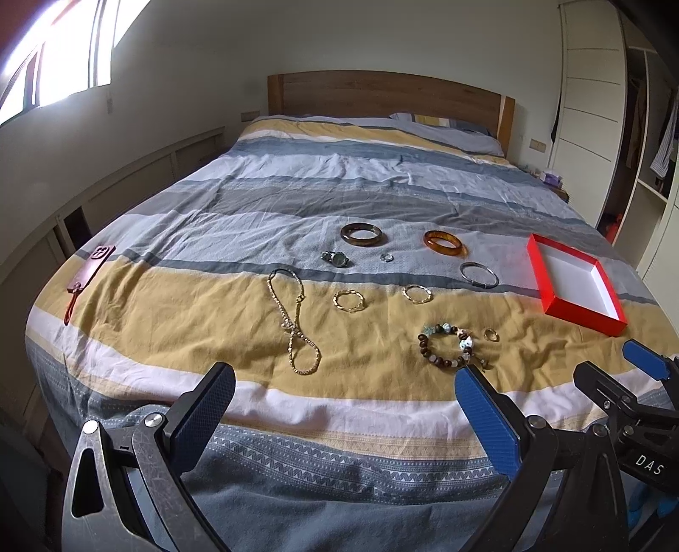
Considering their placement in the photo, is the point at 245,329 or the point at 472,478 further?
the point at 245,329

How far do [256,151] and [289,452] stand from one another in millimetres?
1219

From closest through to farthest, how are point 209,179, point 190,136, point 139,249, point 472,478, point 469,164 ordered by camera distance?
point 472,478 < point 139,249 < point 209,179 < point 469,164 < point 190,136

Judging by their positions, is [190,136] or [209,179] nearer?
[209,179]

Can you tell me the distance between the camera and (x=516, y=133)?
147.7cm

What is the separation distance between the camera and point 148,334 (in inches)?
11.02

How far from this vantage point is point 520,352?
0.881ft

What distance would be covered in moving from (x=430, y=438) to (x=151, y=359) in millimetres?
325

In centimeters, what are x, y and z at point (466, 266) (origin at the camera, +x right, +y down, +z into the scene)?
(20.6, -3.9, 41.2)

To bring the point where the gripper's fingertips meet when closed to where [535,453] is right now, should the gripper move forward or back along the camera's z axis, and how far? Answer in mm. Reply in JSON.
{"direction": "back", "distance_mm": 83}

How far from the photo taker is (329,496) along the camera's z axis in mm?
163

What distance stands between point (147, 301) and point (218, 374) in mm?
342

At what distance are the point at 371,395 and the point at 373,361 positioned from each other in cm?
3.8

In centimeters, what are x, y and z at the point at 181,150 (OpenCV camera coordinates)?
(-111.4, -94.9, 134.3)

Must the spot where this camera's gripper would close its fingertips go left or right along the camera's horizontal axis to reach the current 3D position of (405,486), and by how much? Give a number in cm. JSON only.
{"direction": "right", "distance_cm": 5.0}

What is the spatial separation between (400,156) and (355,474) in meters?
1.13

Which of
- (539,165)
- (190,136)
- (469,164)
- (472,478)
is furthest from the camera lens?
(539,165)

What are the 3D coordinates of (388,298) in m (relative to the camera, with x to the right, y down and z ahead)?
(0.057, 0.012, 0.346)

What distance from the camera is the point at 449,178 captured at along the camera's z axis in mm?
815

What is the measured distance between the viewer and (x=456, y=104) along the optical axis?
55.46 inches

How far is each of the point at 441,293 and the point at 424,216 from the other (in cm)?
25.2

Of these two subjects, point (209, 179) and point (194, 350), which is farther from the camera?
point (209, 179)

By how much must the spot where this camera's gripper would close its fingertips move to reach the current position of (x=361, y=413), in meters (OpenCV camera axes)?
(0.015, 0.076, 0.084)

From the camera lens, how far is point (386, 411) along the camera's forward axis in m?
0.23

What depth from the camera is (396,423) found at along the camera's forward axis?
0.664 ft

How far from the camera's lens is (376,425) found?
0.20 meters

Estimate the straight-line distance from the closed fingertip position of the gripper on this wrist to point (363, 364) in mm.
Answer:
139
